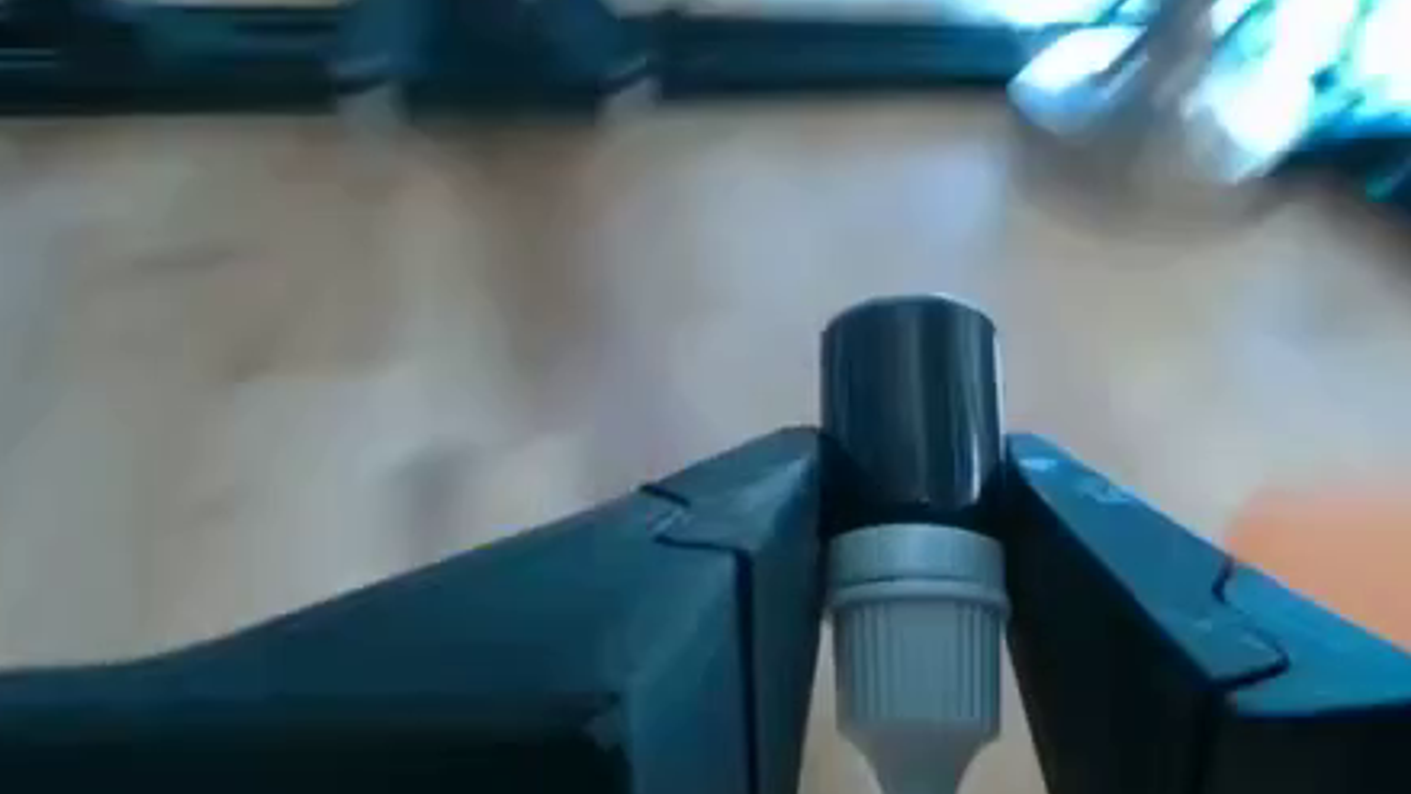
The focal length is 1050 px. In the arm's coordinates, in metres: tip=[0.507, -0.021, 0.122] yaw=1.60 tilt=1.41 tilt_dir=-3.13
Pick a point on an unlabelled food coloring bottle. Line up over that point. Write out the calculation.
Unlabelled food coloring bottle: pixel (911, 470)
Going straight down, the gripper lands at: (920, 476)
Error right in the picture: about -0.002 m
Error up in the picture: about -0.009 m
Picture right, in the arm's axes = (cos(yaw), sin(yaw)) = (cos(1.60), sin(1.60)) = (-0.029, 1.000)
Picture up, in the arm's axes = (-sin(yaw), cos(yaw)) = (-1.000, -0.029)
Move = error right * picture right + error up * picture up = -0.002 * (-0.029, 1.000) + (-0.009) * (-1.000, -0.029) = (0.009, -0.002) m
Target = tip + move = (0.507, -0.021) + (0.009, -0.002) = (0.516, -0.023) m
Length of the move = sqrt(0.009^2 + (-0.002)^2) = 0.009 m
Already lined up (within 0.02 m)? 0.009 < 0.02, so yes
